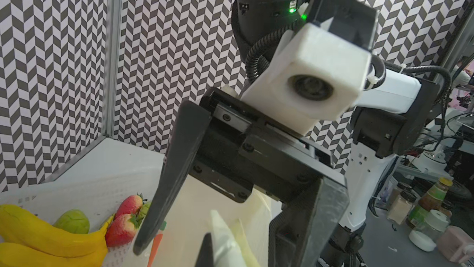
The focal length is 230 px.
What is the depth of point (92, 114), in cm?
78.3
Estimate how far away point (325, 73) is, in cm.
8.7
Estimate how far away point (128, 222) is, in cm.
48.7
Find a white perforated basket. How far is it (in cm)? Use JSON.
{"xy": [84, 191], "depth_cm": 51.4}
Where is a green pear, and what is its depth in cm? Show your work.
Position in the image: (72, 221)
Endpoints: (61, 216), (89, 227)
Apparent size = sqrt((89 - 61)**2 + (227 - 216)**2) = 30 px
Physical size ~ 5.7 cm
Distance from the camera = focal length * physical size / apparent size = 230 * 5.7 / 30 = 43.7 cm
